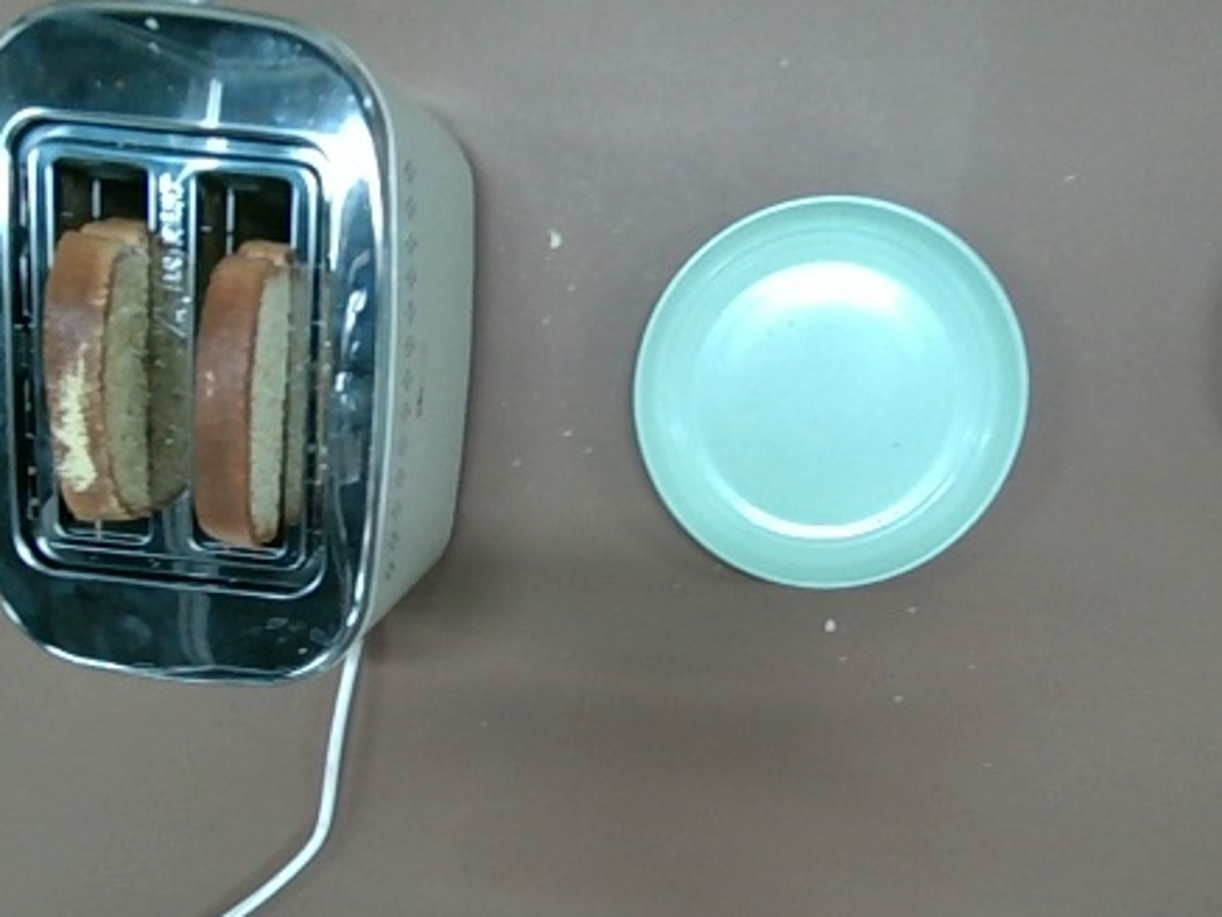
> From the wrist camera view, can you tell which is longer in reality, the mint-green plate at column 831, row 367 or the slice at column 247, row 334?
The mint-green plate.
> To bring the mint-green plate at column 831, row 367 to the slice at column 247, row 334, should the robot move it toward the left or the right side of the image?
Left.
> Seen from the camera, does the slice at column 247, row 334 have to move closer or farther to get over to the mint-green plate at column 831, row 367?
Farther.
